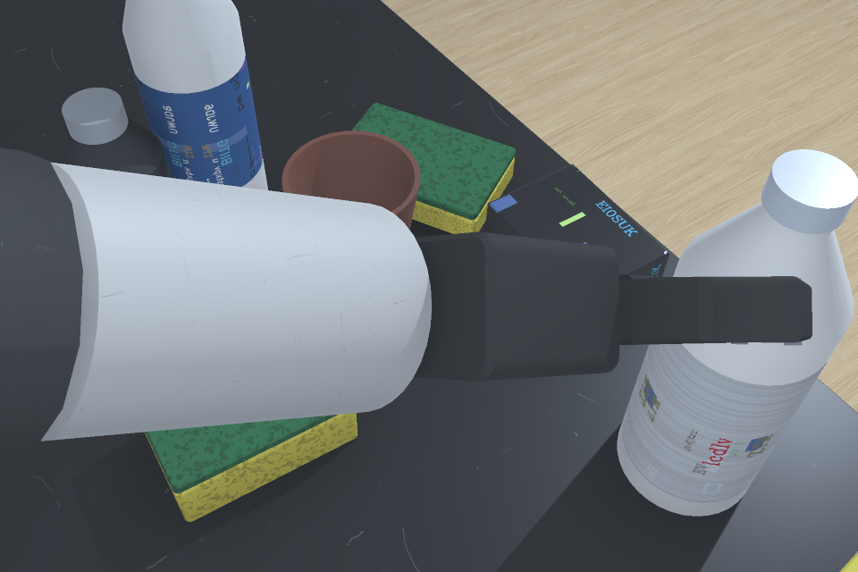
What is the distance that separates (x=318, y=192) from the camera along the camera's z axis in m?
0.527

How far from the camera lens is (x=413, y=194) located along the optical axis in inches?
18.99

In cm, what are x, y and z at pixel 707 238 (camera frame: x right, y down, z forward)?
(11.2, -1.9, 36.4)

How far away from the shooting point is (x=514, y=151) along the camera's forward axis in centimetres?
58.2

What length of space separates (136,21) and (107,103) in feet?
0.148

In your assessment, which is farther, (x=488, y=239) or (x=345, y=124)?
(x=345, y=124)

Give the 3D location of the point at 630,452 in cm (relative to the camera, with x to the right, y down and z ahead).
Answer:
(10.0, 8.3, 45.0)

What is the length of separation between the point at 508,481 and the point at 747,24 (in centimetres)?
163.0

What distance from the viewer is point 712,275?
0.350 meters

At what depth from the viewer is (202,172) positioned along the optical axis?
51.5cm

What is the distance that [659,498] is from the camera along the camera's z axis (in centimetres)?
44.8

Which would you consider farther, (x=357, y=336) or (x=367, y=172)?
(x=367, y=172)

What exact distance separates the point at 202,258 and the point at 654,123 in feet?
5.184

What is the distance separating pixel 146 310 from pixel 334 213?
50 millimetres

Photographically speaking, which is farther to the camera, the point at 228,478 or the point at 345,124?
the point at 345,124

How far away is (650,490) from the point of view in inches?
17.66

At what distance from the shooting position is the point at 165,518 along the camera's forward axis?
44.5 centimetres
